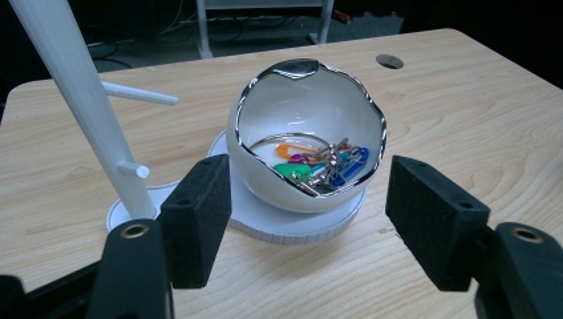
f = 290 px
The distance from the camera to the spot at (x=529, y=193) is 32.7 cm.
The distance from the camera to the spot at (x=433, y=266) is 7.7 cm.
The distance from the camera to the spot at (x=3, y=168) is 28.1 cm.
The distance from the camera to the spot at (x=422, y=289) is 24.3 cm.
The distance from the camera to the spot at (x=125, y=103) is 36.1 cm.
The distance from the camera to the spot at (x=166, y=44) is 168.0 cm.
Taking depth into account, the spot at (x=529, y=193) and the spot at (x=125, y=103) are 49.3 cm apart.
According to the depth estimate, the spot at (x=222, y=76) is 42.1 cm from the camera.
